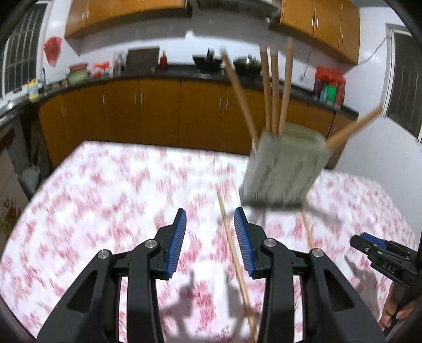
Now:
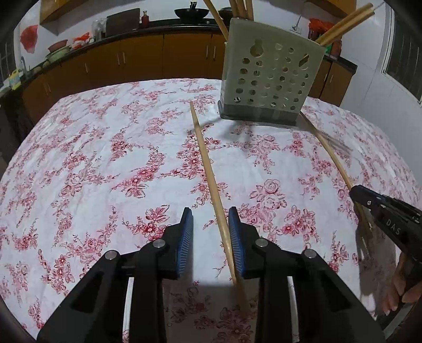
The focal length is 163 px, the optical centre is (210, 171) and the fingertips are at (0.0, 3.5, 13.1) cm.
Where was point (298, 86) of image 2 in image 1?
[305, 181]
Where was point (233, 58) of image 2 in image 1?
[259, 164]
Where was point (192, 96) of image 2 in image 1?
[217, 179]
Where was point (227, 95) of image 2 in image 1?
[249, 191]
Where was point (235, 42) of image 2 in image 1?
[263, 154]
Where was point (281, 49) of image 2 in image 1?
[297, 158]
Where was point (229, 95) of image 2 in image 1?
[252, 190]
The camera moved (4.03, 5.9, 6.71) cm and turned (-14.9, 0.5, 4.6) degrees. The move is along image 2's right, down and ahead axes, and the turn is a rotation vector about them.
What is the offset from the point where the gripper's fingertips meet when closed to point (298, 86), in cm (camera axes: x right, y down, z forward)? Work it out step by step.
In image 1: (305, 181)
Lens distortion: too large to triangulate
Depth ≈ 18.3 cm
Right of the camera ≈ 12.5 cm
Down from the camera ≈ -11.9 cm
From the fingertips = (right, down, depth) - fingertips = (12.5, -11.9, 18.3) - (0.0, 3.5, 13.1) = (12.5, -15.4, 5.2) cm
Between the fingers? no
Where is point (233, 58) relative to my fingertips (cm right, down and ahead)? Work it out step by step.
In image 1: (259, 164)
Lens distortion: too large to triangulate
Depth ≈ 15.7 cm
Right of the camera ≈ 2.7 cm
Down from the camera ≈ -13.2 cm
From the fingertips = (right, down, depth) - fingertips = (2.7, -13.2, 15.7) - (0.0, 3.5, 13.1) = (2.7, -16.7, 2.6) cm
Between the fingers? no
